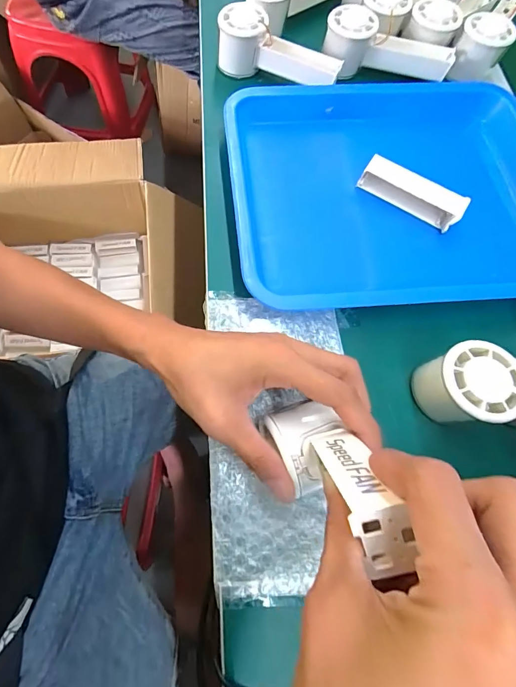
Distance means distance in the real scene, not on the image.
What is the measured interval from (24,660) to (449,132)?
28.79 inches

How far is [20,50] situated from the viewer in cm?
87.1

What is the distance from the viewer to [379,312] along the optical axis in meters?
0.372

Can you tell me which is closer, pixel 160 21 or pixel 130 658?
pixel 130 658

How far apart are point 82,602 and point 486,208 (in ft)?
2.151

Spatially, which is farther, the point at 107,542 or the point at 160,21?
the point at 160,21

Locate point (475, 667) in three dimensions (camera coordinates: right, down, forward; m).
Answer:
(0.053, 0.079, 0.117)

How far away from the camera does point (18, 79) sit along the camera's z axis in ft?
3.489

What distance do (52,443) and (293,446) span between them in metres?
0.281

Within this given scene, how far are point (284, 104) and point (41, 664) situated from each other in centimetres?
63.7

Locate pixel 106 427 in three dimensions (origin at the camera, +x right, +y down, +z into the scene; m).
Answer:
(-0.195, 0.102, 0.476)

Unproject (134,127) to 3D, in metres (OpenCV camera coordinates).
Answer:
(-0.408, -0.716, 1.108)

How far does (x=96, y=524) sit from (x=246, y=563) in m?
0.241

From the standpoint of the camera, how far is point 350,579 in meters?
0.160

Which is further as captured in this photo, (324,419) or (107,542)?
(107,542)

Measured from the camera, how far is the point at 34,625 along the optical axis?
1.306 ft

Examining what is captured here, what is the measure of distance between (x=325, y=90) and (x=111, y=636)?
2.161ft

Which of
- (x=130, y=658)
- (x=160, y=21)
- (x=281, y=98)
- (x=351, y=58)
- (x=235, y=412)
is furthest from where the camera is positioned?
(x=160, y=21)

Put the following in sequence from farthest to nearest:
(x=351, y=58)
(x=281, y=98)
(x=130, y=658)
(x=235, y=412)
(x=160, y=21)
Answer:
(x=160, y=21), (x=130, y=658), (x=351, y=58), (x=281, y=98), (x=235, y=412)

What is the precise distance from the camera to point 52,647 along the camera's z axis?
409mm

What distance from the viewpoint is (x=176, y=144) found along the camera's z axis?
115.7 centimetres

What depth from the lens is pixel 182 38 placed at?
0.758 m

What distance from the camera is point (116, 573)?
1.590 ft
